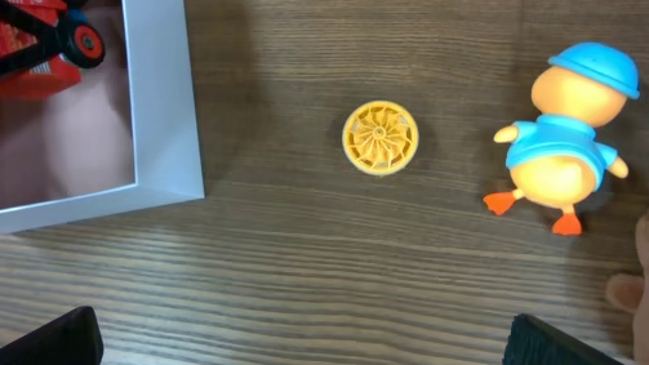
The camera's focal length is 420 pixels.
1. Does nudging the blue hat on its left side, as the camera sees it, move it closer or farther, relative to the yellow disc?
farther
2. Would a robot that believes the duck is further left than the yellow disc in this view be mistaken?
yes
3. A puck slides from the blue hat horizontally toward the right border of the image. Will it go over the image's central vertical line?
no
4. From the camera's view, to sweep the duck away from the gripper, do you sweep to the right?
yes
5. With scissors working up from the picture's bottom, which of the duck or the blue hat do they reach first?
the duck
